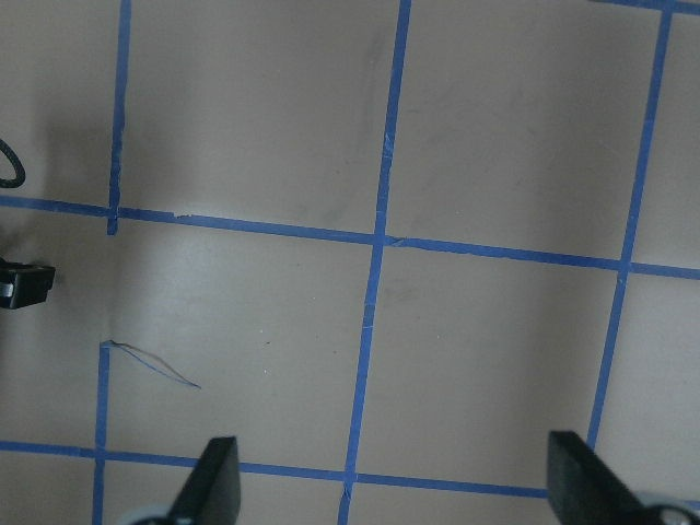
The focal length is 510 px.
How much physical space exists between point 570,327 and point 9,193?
1.779ft

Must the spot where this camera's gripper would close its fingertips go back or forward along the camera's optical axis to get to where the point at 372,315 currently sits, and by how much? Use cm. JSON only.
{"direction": "forward", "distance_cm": 32.9}

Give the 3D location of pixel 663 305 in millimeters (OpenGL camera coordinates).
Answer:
(304, -42, -496)

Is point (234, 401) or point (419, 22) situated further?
point (234, 401)

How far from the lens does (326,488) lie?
512 mm

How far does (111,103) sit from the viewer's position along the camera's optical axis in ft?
1.492

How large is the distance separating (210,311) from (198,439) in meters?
0.130

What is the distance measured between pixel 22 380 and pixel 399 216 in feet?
1.294

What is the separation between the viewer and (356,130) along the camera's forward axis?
46.4 cm

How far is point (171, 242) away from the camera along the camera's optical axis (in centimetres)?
47.4

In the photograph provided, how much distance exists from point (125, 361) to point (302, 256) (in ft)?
0.651

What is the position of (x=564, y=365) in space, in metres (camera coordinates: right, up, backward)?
(0.209, -0.102, -0.501)

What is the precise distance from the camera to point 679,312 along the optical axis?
0.497 m

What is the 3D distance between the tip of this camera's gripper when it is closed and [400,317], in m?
0.332

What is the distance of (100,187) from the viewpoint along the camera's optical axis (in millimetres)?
465

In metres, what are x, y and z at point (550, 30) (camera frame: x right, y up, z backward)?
(0.179, 0.209, -0.457)

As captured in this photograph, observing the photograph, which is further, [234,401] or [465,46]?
[234,401]

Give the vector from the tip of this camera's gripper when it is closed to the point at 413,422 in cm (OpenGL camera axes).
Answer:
(4.9, -10.1, -34.5)

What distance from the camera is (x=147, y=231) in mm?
472

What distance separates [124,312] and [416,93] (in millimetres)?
340

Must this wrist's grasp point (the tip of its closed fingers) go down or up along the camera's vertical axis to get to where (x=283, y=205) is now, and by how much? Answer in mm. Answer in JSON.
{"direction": "up", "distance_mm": 111}

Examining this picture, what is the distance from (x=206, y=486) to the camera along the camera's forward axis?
4.62 inches

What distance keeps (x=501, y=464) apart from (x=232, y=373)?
0.284 m

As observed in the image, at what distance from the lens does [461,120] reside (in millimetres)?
466
